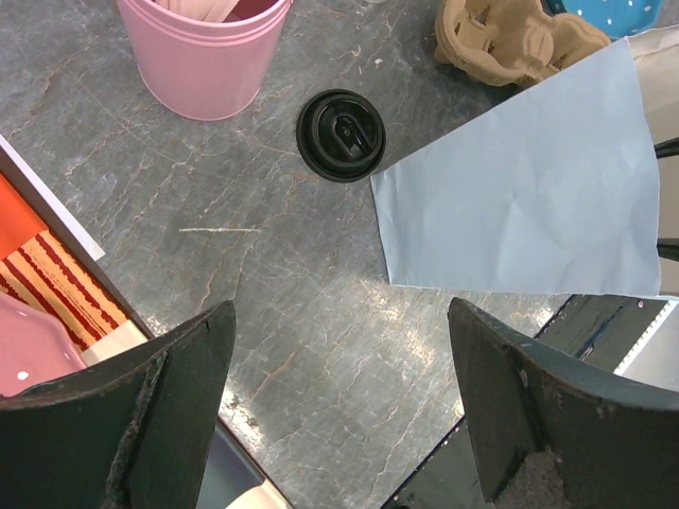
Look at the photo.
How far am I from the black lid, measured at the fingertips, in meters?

about 0.277 m

